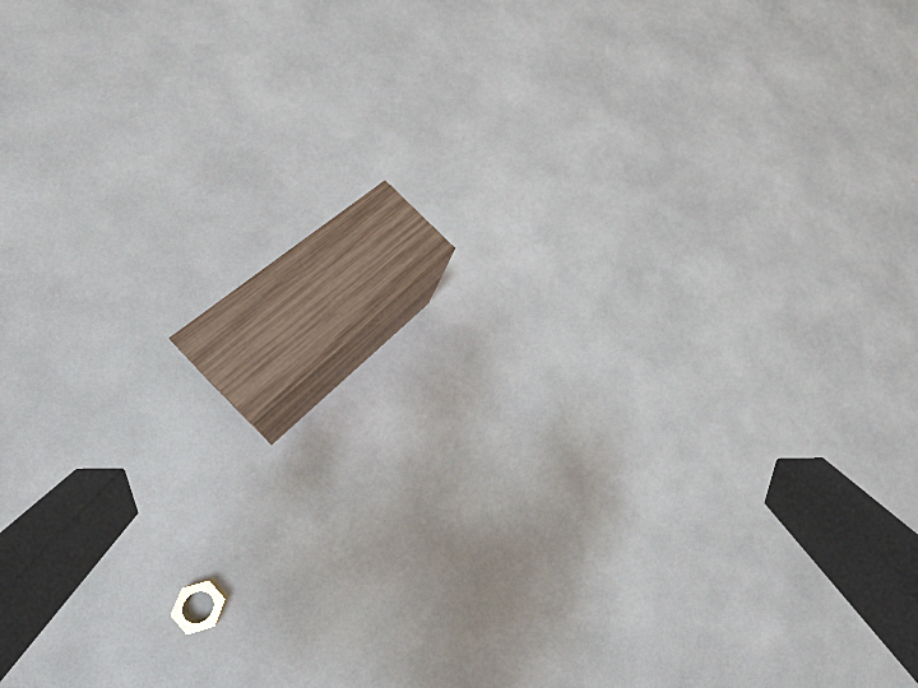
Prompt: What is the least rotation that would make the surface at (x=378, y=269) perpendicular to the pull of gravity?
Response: 0 deg

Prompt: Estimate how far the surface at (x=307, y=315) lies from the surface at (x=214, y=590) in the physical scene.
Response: 13.2 cm

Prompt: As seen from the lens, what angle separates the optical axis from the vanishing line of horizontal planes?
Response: 67 deg

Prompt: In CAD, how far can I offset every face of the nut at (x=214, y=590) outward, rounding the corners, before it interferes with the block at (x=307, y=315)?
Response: 6.5 cm

